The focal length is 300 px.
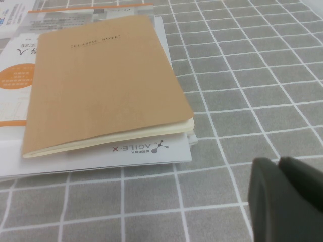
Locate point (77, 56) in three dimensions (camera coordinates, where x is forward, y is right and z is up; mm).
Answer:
(333, -86, 74)

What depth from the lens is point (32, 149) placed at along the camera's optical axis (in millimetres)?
241

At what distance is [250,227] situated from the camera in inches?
9.08

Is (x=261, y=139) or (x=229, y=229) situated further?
(x=261, y=139)

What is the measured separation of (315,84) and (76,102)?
0.886 ft

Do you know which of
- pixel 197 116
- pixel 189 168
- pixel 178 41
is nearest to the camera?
pixel 189 168

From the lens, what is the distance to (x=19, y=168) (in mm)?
257

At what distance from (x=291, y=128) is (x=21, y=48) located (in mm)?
318

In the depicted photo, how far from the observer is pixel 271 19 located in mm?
489

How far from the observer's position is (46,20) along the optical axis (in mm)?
425

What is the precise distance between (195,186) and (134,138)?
0.07 m

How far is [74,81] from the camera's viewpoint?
0.30 meters

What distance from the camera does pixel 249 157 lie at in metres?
0.28

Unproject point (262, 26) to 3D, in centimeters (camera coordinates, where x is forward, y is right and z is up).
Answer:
(47.1, 16.1, 15.0)

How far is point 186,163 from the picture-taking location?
0.28 metres

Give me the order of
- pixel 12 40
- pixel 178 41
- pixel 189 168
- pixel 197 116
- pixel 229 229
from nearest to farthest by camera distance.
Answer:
pixel 229 229, pixel 189 168, pixel 197 116, pixel 12 40, pixel 178 41

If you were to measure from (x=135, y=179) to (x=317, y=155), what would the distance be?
0.17 meters

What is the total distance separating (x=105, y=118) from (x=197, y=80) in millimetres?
158

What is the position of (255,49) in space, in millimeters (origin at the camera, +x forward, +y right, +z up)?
(422, 135, 102)

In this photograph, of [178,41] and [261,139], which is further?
[178,41]

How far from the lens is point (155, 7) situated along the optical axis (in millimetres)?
548

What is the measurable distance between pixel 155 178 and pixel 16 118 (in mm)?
137

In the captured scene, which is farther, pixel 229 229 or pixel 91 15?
pixel 91 15
